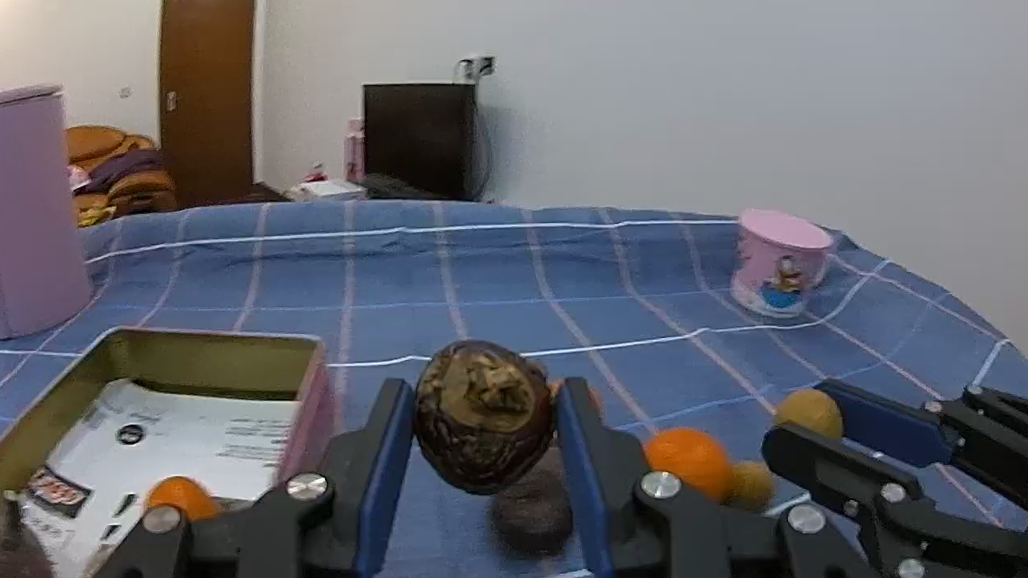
### After a horizontal flip of the picture, which one should I tell a viewer is the leftmost, the dark brown fruit located at (x=486, y=420) or the orange located at (x=689, y=453)?
The orange

### If every pixel's x were replaced by width minus x, which side would the orange located at (x=689, y=453) land on, left or right?
Left

### If the camera may only move in a straight line, which of the dark brown fruit located at (x=486, y=420) or the orange located at (x=689, y=453) is the longer trip to bump?
The orange

### Relative to the dark brown fruit located at (x=486, y=420), does the orange located at (x=689, y=453) belong to the foreground or the background of the shot?
The background

